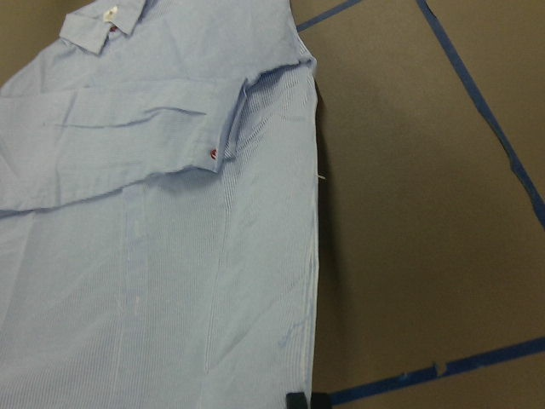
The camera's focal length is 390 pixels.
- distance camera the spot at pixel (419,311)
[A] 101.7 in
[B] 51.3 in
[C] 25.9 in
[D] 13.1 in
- D
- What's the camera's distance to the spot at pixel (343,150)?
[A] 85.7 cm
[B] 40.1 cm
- B
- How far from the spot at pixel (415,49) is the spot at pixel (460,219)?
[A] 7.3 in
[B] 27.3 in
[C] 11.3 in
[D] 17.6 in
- A
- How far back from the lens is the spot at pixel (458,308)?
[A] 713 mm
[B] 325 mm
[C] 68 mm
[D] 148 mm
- B
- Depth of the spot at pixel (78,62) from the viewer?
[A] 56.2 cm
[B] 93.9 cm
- A
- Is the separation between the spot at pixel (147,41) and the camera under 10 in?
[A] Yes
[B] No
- B
